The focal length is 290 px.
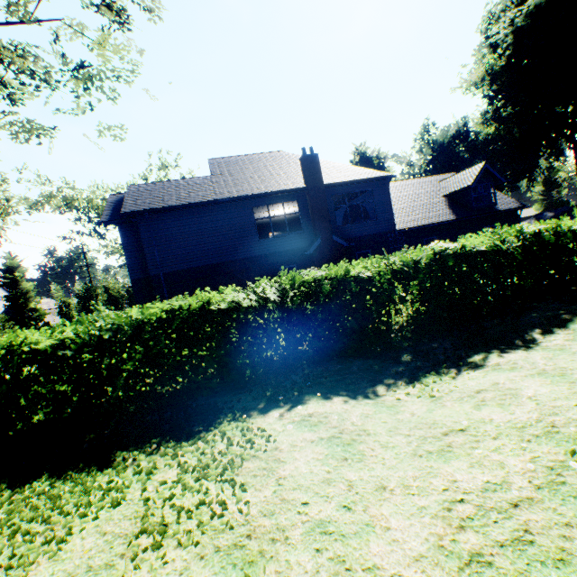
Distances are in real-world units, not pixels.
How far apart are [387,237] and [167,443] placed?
17.2m

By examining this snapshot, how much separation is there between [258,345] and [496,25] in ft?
199

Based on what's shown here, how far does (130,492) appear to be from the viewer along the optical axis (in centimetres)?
393

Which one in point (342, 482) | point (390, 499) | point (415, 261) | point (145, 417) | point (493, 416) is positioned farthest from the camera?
point (415, 261)

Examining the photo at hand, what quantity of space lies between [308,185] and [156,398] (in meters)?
14.0

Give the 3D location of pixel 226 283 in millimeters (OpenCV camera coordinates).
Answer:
(-3539, -284, 16531)

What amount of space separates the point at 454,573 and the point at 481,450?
172 cm

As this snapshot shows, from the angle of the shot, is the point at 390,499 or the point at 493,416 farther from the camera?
the point at 493,416

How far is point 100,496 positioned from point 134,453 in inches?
37.7

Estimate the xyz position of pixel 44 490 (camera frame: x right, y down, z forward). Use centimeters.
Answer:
(-367, 304, 434)

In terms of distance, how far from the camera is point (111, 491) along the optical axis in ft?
13.3

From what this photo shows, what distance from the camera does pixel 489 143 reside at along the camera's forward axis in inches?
2110

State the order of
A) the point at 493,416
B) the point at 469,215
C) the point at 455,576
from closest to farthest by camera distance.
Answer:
the point at 455,576 < the point at 493,416 < the point at 469,215

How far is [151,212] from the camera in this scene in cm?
1525

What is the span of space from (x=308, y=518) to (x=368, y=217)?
27678 millimetres

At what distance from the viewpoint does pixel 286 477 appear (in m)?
3.62

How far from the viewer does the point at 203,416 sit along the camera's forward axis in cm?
575

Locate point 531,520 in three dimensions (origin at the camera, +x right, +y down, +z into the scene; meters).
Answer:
(2.28, 2.18, 2.71)

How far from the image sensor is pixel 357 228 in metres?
18.2

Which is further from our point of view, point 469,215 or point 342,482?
point 469,215

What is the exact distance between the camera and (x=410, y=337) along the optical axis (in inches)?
330

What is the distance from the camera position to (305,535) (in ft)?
9.17

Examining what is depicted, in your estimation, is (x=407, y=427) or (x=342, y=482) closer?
(x=342, y=482)
